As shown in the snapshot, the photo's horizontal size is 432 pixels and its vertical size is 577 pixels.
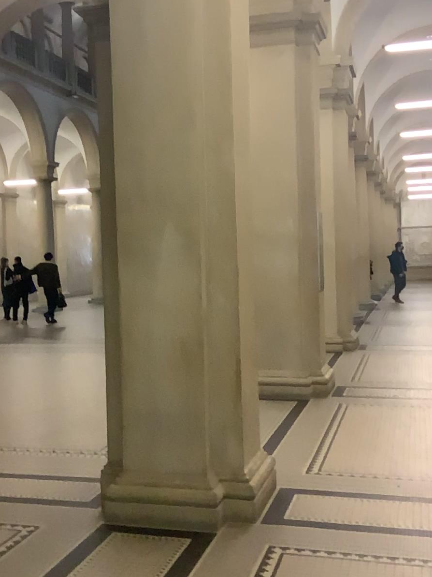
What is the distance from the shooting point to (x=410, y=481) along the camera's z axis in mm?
5015

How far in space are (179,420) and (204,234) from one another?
1.12m

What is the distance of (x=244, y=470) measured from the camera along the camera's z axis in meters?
4.84

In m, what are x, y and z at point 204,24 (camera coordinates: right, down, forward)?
(-0.07, -1.62, 4.65)

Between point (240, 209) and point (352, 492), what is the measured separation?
191 centimetres

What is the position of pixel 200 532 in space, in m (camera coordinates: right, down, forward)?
(-0.09, 1.39, 4.42)

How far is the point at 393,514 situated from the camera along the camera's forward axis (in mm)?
4608

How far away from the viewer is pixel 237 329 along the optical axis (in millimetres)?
4785

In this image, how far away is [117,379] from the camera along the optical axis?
4.70 m

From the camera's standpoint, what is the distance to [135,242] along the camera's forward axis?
4.66m

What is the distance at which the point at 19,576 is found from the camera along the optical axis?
389 cm

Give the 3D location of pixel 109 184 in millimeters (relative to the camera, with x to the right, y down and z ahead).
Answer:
(-662, -651, 4747)

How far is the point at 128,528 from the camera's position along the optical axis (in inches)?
178

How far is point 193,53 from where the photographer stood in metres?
4.62
